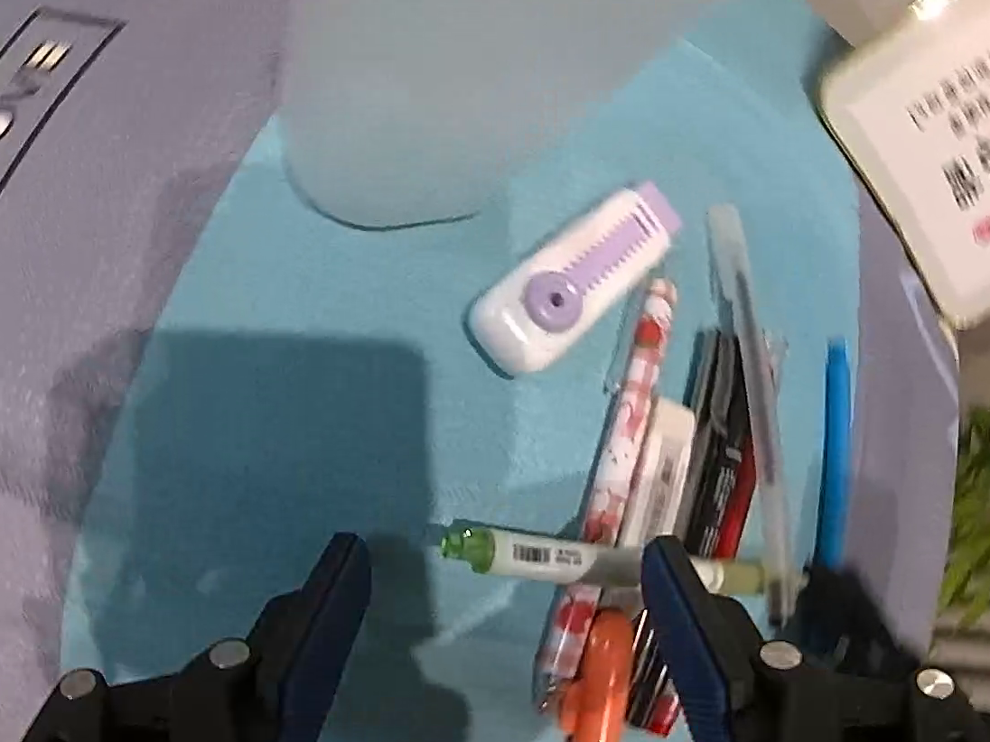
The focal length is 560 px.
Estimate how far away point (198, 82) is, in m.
0.126
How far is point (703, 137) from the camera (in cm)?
20.6
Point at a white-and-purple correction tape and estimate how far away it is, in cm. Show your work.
Location: (563, 290)
Edge pixels: (549, 242), (605, 311)
Apparent span = √((605 − 549)² + (311 − 242)²) = 89 px
True span ≈ 2.6 cm
Distance from the camera = focal length × true span ÷ apparent span = 560 × 2.6 ÷ 89 = 16.4 cm
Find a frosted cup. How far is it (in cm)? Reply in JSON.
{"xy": [407, 46], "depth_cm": 8.0}
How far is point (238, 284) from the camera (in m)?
0.128
